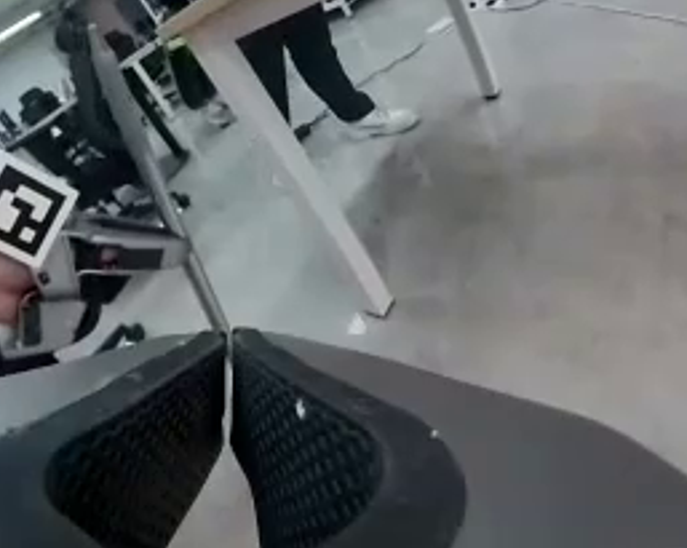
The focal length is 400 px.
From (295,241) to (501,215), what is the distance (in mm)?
574

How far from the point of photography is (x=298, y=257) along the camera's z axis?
116.6cm

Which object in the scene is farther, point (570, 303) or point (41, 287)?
point (570, 303)

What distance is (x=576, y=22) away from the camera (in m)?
1.305

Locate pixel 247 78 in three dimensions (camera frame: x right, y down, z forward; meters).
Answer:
(-0.138, -0.293, 0.553)

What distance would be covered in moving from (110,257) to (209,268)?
107.1 centimetres

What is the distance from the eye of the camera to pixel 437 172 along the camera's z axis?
1.152 metres

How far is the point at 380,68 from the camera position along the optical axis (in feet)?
6.052

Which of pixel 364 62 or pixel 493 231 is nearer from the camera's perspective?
pixel 493 231

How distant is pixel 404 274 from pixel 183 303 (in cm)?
69.8

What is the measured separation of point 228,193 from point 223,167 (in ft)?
1.035

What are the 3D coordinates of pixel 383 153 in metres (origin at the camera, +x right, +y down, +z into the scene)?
(0.144, -0.390, 1.337)

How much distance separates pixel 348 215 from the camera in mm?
1197

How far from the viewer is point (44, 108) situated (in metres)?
2.877

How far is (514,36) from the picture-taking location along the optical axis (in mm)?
1451

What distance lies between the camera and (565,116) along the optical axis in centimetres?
104.6

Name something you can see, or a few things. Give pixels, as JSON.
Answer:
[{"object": "broom", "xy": [143, 151]}]

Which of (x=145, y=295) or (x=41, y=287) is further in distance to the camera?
(x=145, y=295)
